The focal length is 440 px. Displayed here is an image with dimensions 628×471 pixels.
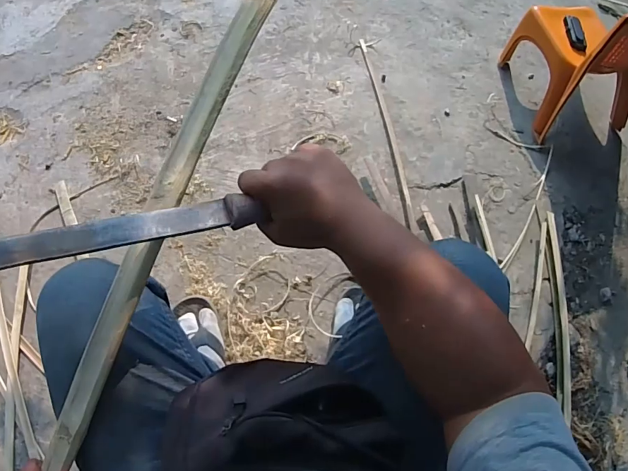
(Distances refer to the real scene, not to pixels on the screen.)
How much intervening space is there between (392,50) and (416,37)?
9.9 centimetres

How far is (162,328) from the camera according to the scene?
1.502 feet

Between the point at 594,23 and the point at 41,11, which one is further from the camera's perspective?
the point at 41,11

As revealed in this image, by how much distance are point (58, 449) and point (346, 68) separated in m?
0.996

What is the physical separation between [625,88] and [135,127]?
129.6 cm

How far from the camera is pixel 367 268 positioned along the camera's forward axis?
0.377 m

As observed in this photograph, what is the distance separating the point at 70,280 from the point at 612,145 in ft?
4.368

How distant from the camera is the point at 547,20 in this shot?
35.27 inches

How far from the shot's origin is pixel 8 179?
0.842 metres

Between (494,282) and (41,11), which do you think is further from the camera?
(41,11)

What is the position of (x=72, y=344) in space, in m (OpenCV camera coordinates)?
(-0.248, 0.119, 0.395)

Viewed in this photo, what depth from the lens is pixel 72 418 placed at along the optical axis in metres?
0.376

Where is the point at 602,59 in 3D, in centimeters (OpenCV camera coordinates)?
(68.7, -37.5, 77.5)

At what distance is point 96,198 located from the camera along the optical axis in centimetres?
84.9

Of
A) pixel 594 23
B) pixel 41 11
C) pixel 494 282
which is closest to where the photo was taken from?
pixel 494 282

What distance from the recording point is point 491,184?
0.947 meters

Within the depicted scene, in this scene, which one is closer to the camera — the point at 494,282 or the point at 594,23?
the point at 494,282

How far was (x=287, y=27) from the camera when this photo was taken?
1070 mm

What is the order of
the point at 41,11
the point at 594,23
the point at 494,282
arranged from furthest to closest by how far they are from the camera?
the point at 41,11 → the point at 594,23 → the point at 494,282

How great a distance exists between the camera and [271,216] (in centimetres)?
40.3

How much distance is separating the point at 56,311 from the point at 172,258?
17.29 inches

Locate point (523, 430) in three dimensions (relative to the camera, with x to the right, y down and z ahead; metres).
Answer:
(0.176, 0.154, 0.297)

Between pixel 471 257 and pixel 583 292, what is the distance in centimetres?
67.8
